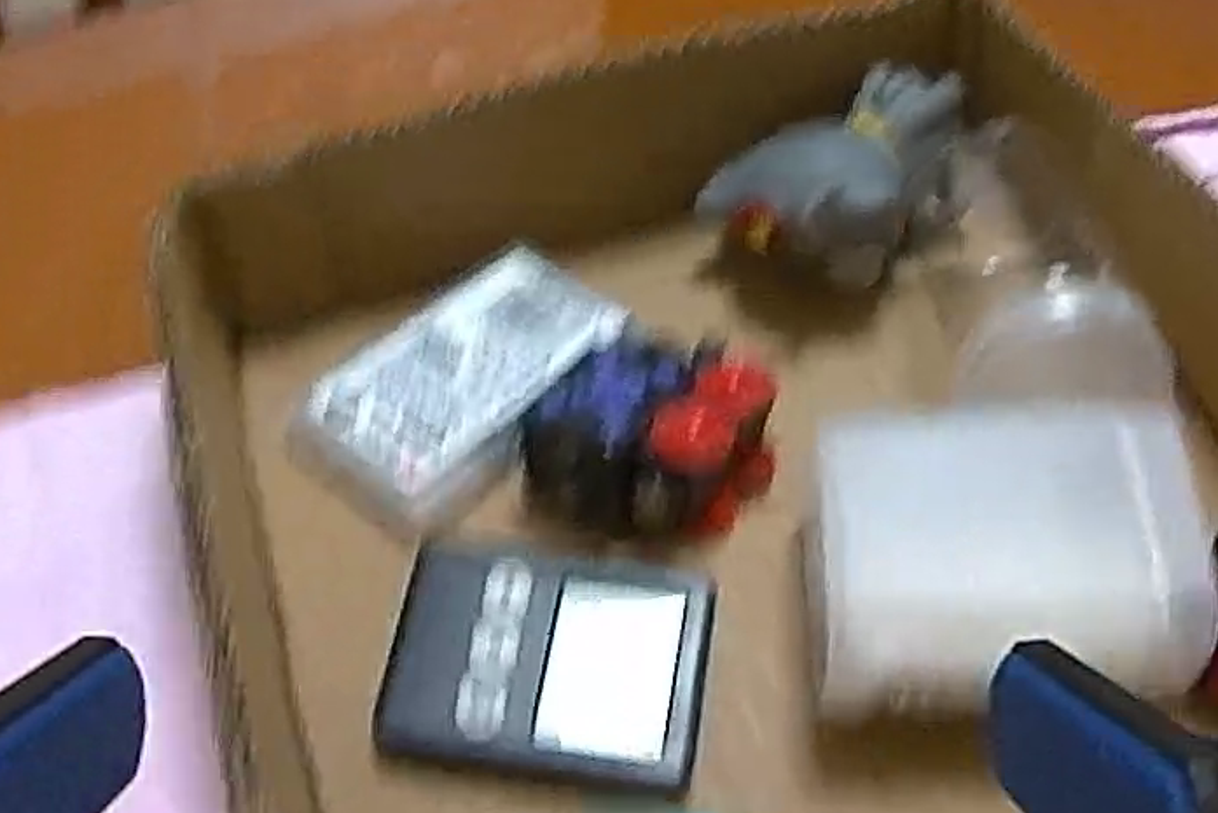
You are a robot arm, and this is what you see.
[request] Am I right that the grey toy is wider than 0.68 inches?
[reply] yes
